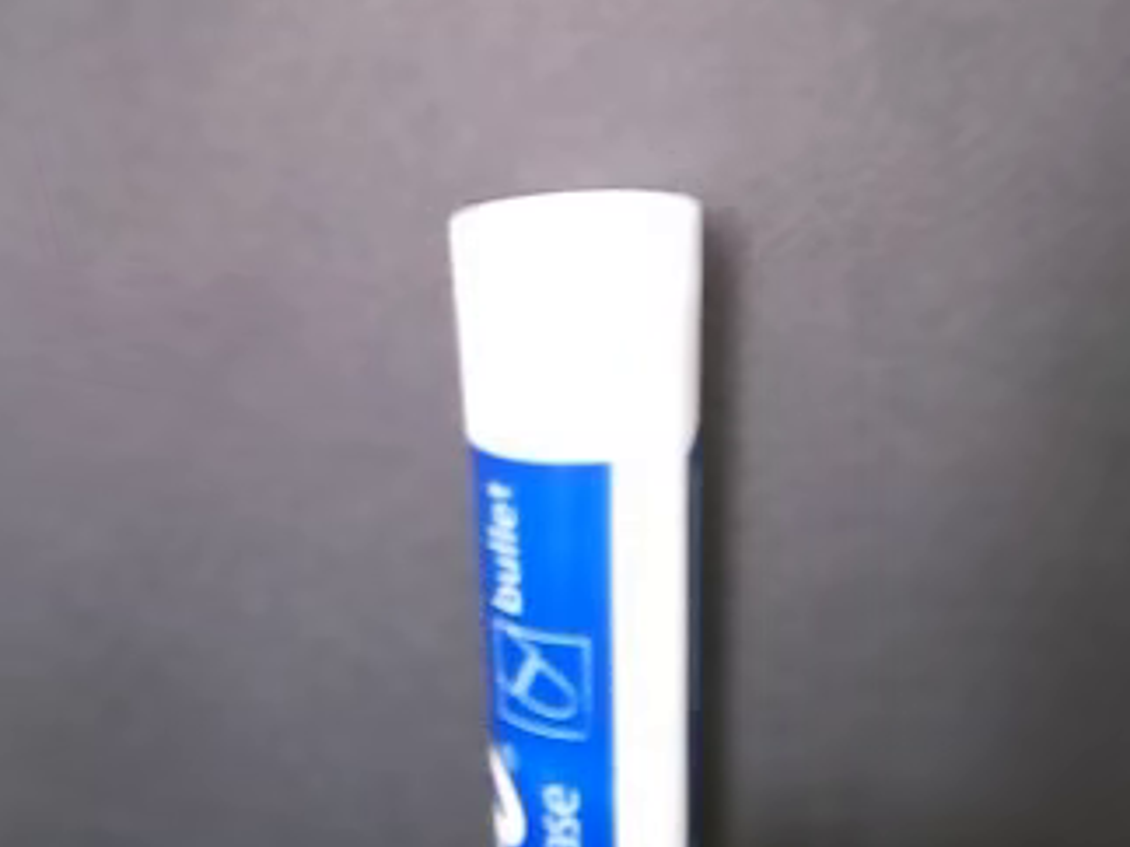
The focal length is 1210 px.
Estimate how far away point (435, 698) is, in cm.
11.9
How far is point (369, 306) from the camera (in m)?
0.108
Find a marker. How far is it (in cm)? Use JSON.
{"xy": [575, 281], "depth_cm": 8.6}
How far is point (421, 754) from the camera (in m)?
0.122
